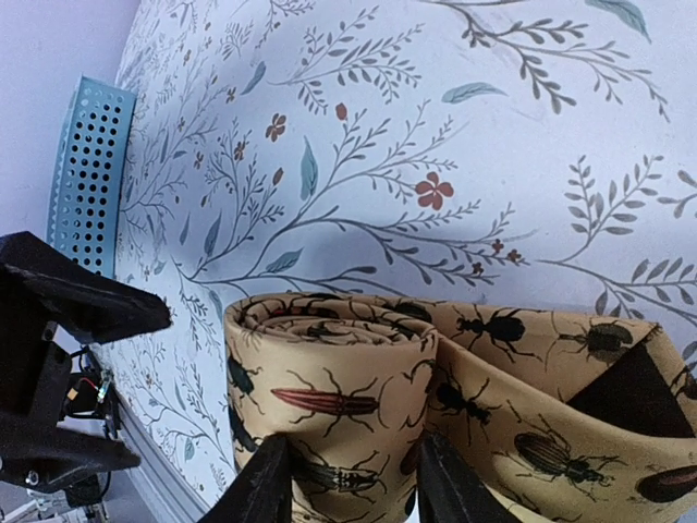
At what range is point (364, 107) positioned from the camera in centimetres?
15.1

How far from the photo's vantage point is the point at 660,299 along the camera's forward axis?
0.258ft

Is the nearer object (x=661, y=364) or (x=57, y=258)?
(x=661, y=364)

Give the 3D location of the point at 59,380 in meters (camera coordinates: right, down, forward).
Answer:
(-0.140, 0.059, 0.134)

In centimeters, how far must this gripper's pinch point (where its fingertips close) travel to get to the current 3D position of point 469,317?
5.4

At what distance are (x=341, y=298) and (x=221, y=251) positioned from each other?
0.118m

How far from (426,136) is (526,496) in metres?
0.123

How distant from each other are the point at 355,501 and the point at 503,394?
50mm

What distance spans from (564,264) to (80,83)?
0.503m

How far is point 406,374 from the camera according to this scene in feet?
0.291

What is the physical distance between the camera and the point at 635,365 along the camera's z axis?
0.252 ft

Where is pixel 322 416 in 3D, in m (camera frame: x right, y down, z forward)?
(-0.007, 0.038, 0.085)

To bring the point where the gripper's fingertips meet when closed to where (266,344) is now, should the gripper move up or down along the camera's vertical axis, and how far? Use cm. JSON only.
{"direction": "up", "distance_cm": 3.1}

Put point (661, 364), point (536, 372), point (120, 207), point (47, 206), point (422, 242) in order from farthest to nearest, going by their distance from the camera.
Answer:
point (47, 206) > point (120, 207) > point (422, 242) > point (536, 372) > point (661, 364)

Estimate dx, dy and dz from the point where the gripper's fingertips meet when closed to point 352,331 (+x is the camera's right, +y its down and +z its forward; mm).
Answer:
(-1, -31, 14)

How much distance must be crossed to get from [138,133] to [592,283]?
45.3cm

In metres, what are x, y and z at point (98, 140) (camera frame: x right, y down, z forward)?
(-0.310, -0.146, 0.370)

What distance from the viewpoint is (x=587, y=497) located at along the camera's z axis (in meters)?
0.065

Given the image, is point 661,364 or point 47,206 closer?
point 661,364

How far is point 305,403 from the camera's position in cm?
8.6

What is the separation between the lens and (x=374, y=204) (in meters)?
0.146

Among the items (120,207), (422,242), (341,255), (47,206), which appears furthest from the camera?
(47,206)

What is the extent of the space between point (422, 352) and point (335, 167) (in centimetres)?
9.8

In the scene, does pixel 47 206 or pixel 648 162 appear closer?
pixel 648 162

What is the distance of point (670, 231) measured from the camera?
0.077 metres

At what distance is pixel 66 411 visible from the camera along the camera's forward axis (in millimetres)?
393

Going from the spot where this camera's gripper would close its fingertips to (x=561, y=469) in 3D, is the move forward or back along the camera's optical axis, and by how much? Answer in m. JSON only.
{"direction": "back", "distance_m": 0.023}
